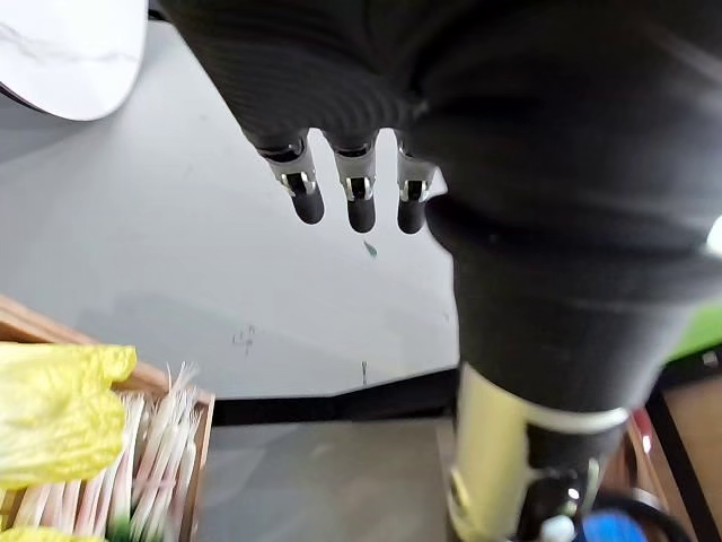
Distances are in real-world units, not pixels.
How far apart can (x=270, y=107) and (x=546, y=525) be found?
0.139 meters

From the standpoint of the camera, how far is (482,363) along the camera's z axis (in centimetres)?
8.2

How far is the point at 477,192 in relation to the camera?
0.062m

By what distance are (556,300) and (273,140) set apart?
0.308 feet

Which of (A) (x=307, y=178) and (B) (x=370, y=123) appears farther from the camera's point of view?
(A) (x=307, y=178)

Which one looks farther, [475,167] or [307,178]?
[307,178]

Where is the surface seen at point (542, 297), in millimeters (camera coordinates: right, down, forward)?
(32, 3, 64)

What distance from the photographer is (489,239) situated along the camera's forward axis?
0.208 ft

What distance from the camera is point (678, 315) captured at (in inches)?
2.49

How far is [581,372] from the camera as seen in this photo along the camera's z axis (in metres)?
0.071

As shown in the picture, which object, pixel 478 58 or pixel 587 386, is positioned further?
pixel 587 386

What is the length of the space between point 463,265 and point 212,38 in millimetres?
66

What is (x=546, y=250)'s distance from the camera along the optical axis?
0.195 feet

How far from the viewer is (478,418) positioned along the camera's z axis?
0.093m

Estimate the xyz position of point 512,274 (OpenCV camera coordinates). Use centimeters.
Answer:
(2.7, -0.1, 6.4)

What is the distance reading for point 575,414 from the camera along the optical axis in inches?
3.10

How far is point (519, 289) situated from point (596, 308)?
1.3 cm

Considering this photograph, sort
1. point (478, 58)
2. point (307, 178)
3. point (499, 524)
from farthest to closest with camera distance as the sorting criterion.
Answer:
point (307, 178) → point (499, 524) → point (478, 58)

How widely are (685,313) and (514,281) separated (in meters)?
0.032

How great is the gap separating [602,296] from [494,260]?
1.9 cm

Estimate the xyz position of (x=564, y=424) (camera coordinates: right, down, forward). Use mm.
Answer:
(46, 34, 81)

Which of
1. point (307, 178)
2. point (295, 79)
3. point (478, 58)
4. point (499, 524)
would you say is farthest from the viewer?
point (307, 178)

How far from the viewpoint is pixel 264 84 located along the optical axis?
0.074 meters
